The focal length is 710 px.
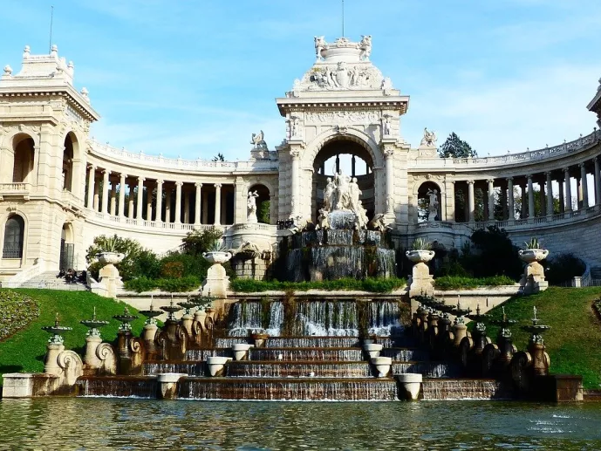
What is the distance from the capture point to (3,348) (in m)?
27.1

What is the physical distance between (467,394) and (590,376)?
504 centimetres

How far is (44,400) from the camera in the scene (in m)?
20.5

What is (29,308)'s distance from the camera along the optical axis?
107 feet

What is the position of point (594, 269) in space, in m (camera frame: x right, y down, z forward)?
(20.24, 3.00, 48.24)

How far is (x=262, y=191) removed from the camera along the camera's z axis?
79.2 m

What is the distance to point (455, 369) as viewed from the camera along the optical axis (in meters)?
25.1

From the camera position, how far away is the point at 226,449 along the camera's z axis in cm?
1159

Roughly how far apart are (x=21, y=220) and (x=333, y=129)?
2944 cm

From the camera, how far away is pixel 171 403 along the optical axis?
20067mm

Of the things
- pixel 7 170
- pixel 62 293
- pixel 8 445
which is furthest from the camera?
pixel 7 170

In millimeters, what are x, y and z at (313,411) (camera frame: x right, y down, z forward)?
(326, 4603, 17577)

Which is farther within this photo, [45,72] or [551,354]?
[45,72]

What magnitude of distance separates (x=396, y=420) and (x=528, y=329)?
9.18m

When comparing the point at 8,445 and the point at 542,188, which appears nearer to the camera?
the point at 8,445

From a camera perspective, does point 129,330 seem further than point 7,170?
No

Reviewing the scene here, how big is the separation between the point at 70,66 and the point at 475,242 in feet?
123

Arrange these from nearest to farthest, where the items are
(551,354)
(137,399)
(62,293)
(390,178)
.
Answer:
(137,399), (551,354), (62,293), (390,178)

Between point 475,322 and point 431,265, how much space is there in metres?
25.2

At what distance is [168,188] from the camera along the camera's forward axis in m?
77.3

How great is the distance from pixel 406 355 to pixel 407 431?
13813 mm

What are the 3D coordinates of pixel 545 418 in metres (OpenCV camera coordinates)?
(5.64, 4.44, 16.17)

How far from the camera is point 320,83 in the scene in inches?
2767
